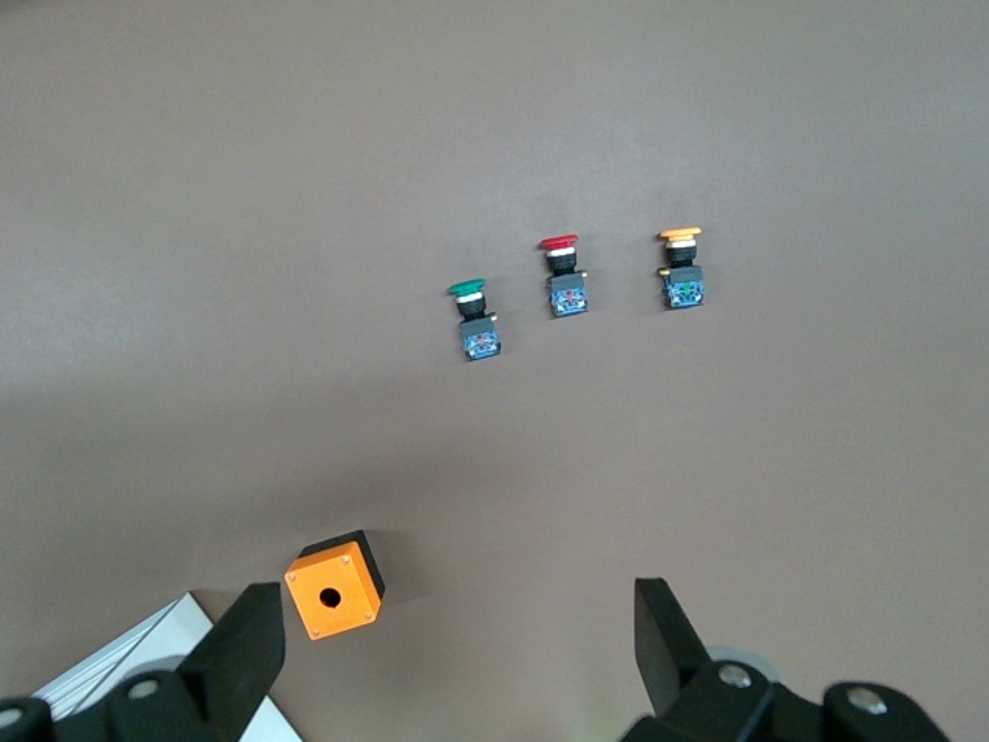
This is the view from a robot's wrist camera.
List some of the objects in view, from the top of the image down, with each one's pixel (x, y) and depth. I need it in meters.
small toy figure: [683, 286]; 0.596 m
small toy figure: [567, 296]; 0.599 m
small toy figure: [481, 340]; 0.606 m
orange cube: [336, 585]; 0.606 m

